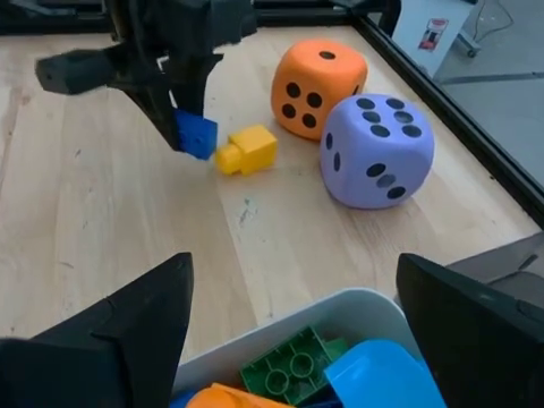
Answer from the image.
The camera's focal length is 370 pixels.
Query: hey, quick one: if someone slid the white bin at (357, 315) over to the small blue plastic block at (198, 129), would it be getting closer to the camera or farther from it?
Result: Farther
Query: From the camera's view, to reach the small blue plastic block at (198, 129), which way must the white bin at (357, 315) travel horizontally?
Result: Left
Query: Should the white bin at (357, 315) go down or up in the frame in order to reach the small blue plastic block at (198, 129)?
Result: Up
